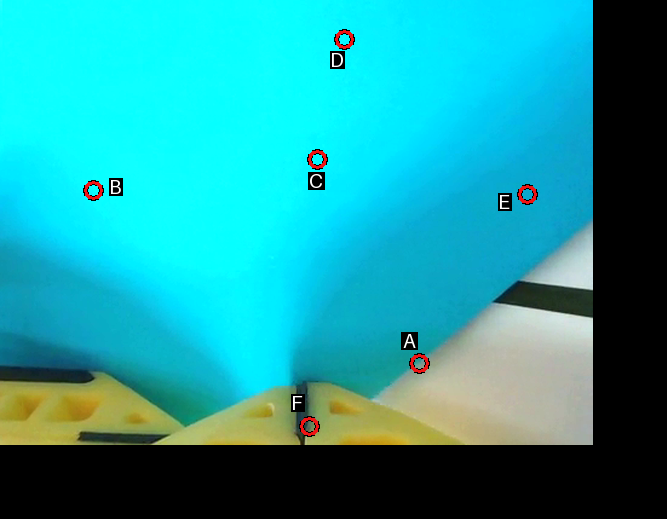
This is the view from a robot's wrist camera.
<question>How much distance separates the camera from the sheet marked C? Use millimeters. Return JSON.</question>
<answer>{"value_mm": 78}</answer>
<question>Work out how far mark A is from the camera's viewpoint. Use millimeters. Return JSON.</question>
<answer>{"value_mm": 87}</answer>
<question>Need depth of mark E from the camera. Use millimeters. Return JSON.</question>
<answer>{"value_mm": 62}</answer>
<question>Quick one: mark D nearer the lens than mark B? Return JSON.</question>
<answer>{"value": true}</answer>
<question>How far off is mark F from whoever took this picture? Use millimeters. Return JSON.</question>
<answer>{"value_mm": 72}</answer>
